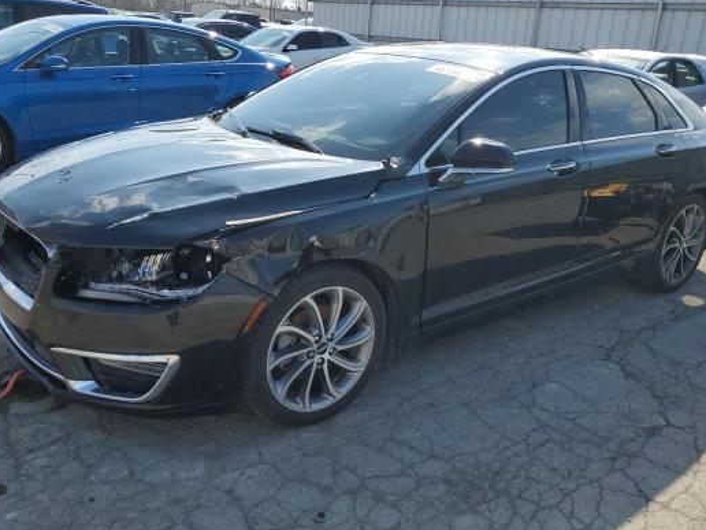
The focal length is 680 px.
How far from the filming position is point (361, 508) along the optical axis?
8.47ft

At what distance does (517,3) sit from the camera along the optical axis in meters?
18.8

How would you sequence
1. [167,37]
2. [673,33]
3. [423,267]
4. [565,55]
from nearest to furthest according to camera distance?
[423,267] < [565,55] < [167,37] < [673,33]

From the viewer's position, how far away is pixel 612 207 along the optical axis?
413cm

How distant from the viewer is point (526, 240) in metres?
3.68

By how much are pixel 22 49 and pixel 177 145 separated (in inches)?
165

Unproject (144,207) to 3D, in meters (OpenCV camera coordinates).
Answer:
(-0.81, -0.22, 2.64)

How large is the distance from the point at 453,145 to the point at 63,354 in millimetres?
1964

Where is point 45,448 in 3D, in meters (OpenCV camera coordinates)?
(-1.26, 0.75, 2.80)

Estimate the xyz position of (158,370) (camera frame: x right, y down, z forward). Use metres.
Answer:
(-0.74, 0.40, 2.58)

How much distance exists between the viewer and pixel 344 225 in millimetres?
2862

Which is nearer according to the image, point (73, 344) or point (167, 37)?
point (73, 344)

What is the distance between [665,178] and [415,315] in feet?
7.37

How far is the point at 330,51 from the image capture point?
1392 cm

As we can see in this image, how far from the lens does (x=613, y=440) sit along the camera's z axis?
3.12 meters

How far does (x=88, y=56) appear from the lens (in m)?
6.77

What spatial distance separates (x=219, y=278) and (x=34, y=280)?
2.54 feet

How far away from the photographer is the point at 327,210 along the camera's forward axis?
2.85 metres

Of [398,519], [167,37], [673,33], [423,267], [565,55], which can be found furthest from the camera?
[673,33]

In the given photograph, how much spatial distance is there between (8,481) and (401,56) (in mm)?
2952

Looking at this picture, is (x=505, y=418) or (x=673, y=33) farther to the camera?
(x=673, y=33)

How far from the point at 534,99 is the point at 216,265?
2.11 m

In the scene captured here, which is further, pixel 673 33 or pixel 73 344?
pixel 673 33
